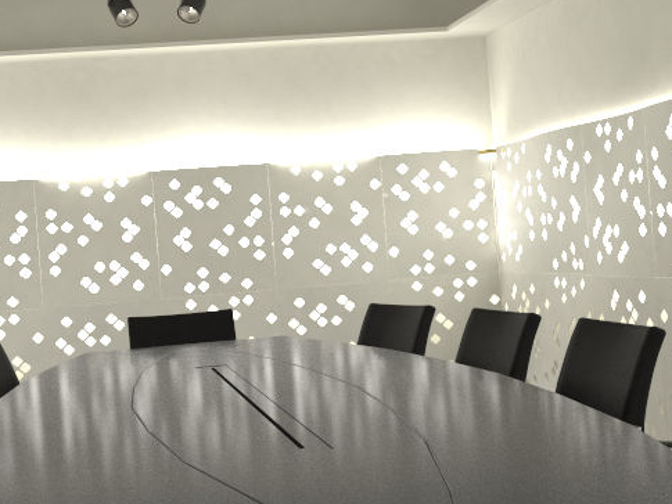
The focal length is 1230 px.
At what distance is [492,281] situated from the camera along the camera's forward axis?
6560 millimetres

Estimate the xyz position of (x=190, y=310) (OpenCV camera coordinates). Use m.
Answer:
(-0.74, 0.30, 6.25)

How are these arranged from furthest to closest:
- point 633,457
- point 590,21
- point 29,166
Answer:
1. point 29,166
2. point 590,21
3. point 633,457

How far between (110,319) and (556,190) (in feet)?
7.65

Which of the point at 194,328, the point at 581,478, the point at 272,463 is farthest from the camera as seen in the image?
the point at 194,328

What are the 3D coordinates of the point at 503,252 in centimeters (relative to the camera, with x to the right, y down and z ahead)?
(86, 0, 646)

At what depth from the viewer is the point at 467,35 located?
6610mm

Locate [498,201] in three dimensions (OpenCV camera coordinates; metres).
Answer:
(0.84, -0.26, 6.50)

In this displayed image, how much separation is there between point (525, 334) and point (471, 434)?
136cm

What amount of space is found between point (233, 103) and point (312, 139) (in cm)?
46

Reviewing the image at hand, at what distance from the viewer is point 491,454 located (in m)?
1.91

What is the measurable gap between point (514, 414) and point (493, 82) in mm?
4524

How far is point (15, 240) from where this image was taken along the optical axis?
20.3ft

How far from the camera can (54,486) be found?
187 cm

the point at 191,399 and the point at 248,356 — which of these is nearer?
the point at 191,399

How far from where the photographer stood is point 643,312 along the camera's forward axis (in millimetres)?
4921

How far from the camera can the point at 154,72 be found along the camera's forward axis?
634 centimetres

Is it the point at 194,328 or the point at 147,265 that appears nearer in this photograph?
the point at 194,328

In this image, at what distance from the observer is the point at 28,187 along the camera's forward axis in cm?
606

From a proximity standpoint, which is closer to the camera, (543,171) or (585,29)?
(585,29)

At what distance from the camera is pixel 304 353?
3.77 m

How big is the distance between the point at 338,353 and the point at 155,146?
2929 mm

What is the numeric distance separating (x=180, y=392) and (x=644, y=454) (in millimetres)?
1417
